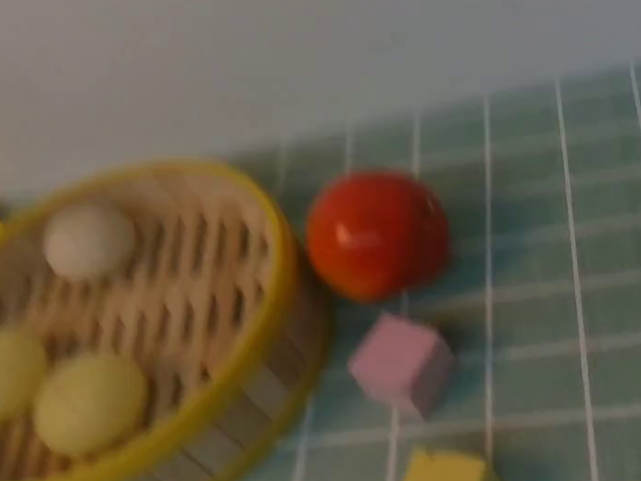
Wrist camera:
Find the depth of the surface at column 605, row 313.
16.1 inches
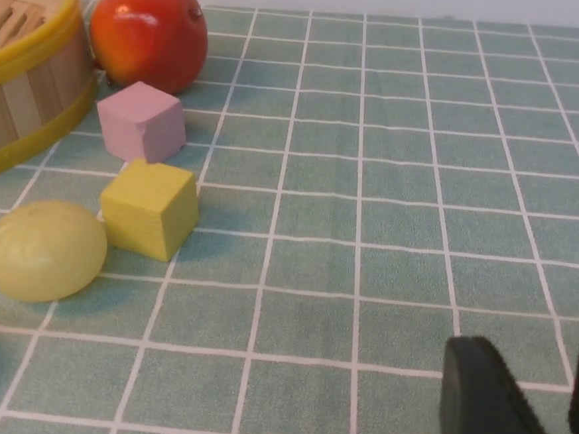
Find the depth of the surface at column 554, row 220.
13.5 inches
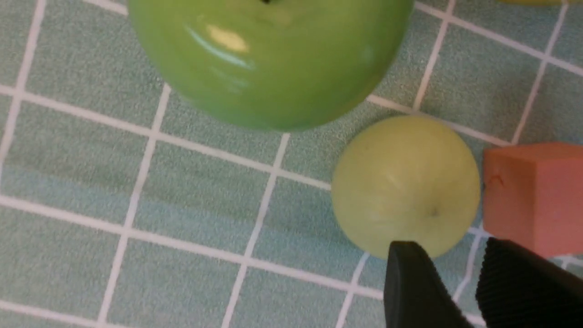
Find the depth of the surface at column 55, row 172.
6.1 inches
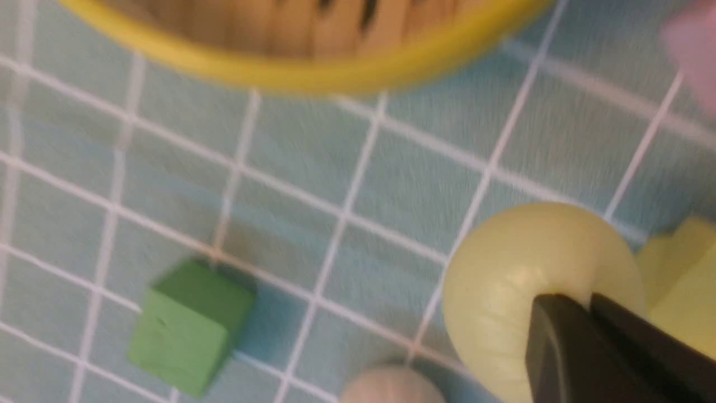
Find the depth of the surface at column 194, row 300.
8.2 inches
